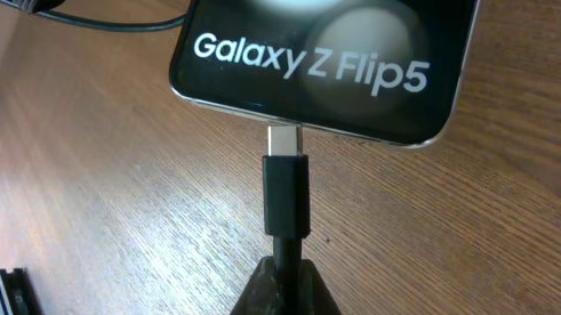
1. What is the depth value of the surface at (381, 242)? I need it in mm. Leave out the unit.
177
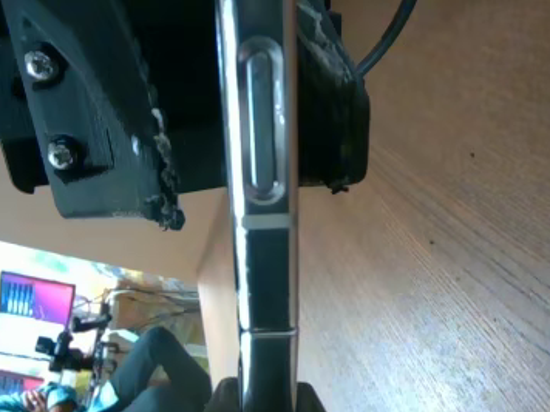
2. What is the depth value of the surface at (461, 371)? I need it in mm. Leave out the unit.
257
